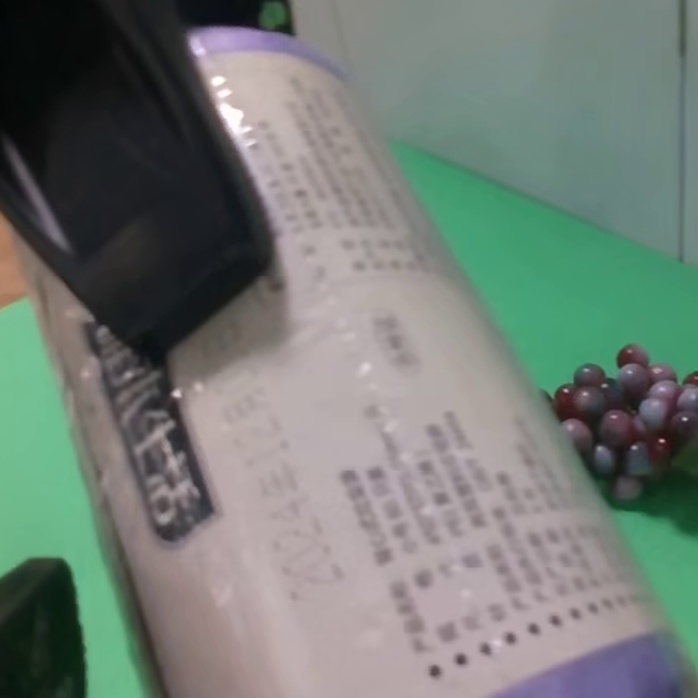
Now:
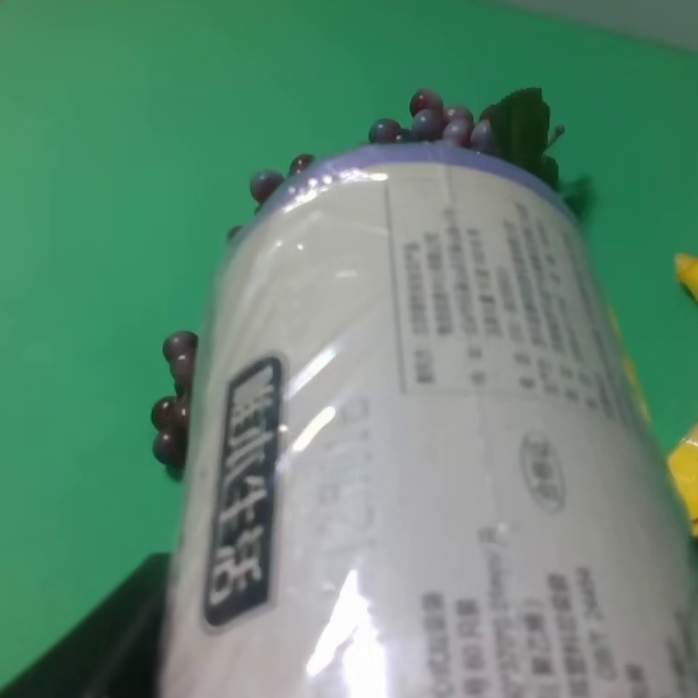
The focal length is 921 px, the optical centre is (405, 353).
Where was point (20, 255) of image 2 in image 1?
hidden
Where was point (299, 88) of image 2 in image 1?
[516, 307]
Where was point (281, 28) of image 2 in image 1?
[507, 250]
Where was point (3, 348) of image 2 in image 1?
hidden
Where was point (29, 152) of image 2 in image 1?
hidden
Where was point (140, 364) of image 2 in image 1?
hidden
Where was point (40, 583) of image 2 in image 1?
out of view
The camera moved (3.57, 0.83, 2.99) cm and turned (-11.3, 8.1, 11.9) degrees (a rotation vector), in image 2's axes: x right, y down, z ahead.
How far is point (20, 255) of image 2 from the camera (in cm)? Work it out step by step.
Match in image 1: hidden, so can't triangulate
Depth ≈ 56.9 cm
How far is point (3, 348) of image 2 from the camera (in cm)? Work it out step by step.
Match in image 1: hidden, so can't triangulate
Depth ≈ 52.3 cm
